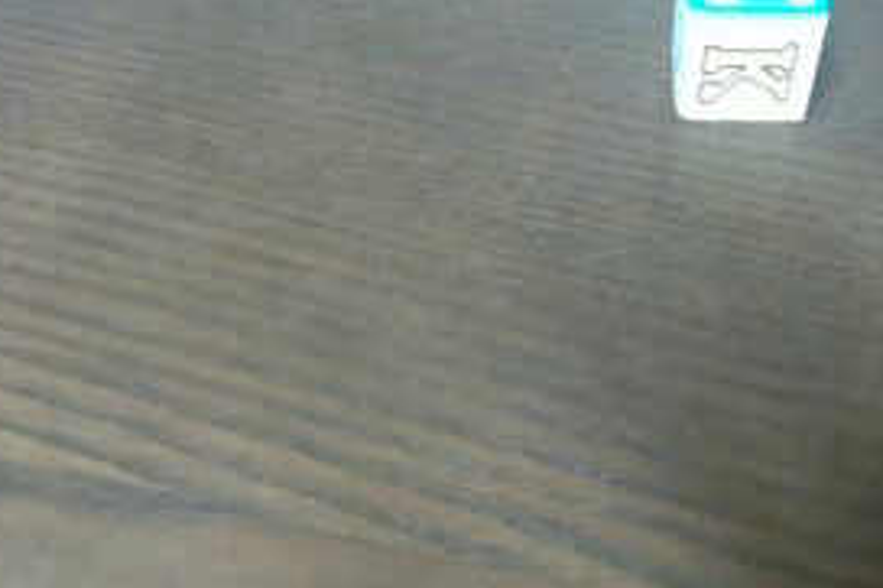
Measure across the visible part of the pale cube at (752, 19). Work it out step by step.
Real span ~ 3.0 cm
Edge pixels: (678, 17), (827, 22)
Span in the image = sqrt((827 - 678)**2 + (22 - 17)**2) = 149 px
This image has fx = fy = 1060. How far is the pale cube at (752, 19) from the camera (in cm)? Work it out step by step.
Distance = focal length * real span / span in the image = 1060 * 3.0 / 149 = 21.3 cm
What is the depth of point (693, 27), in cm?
21.5
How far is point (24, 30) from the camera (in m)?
0.25
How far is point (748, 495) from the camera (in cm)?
19.5
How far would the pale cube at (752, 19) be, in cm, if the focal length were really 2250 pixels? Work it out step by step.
Distance = focal length * real span / span in the image = 2250 * 3.0 / 149 = 45.3 cm
